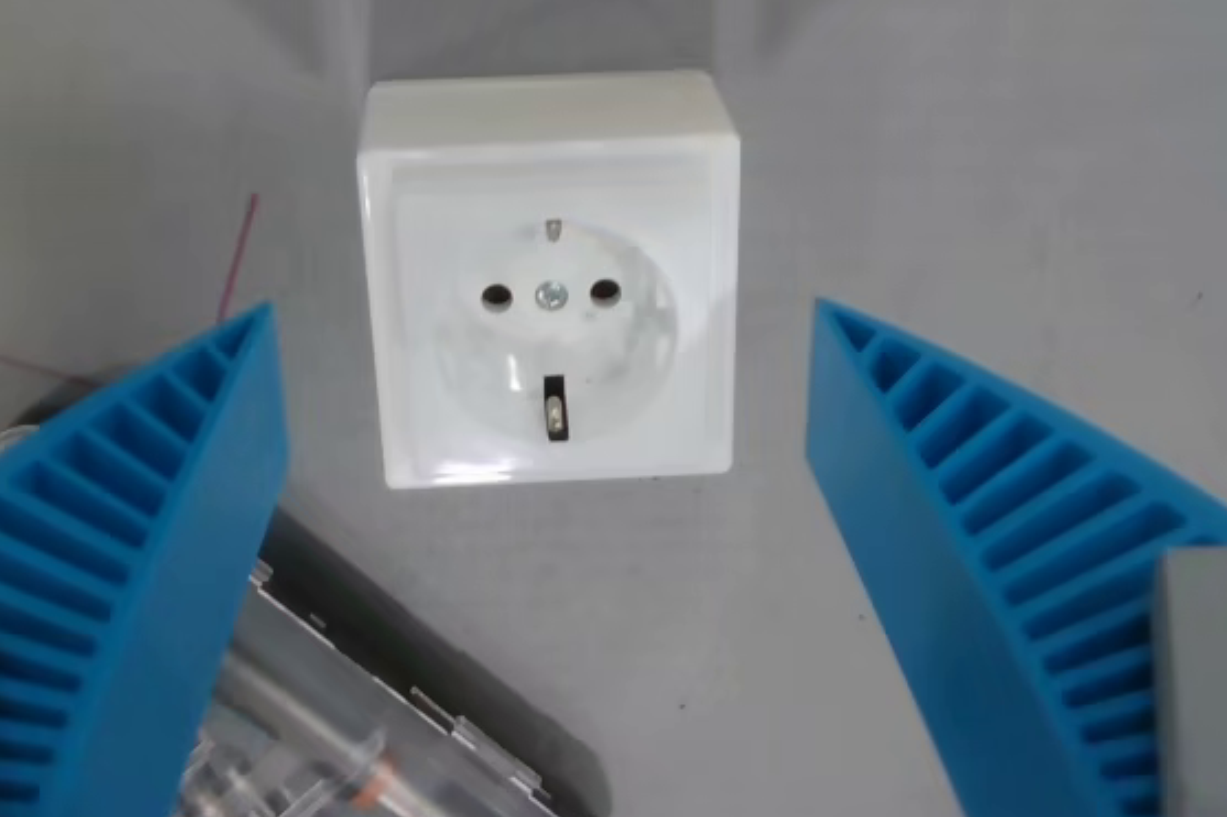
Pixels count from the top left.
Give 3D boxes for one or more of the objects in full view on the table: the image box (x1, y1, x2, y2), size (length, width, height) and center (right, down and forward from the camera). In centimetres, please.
- white power socket: [357, 73, 740, 489]; [6.0, 5.9, 5.1]; [-1.2, -2.6, 23.6] cm

